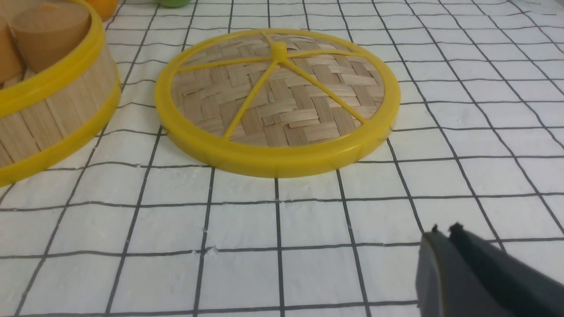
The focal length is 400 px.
the lid at pixel (282, 101) observed depth ... 33 cm.
farther from camera (point (257, 74) vs the basket at pixel (57, 110)) ... Point (257, 74).
camera range to point (189, 28) ... 49 cm.
estimated depth of point (534, 298) ... 8 cm.
farther from lens, point (52, 198) or point (490, 135) ... Point (490, 135).
point (81, 34) distance from lens ... 35 cm.
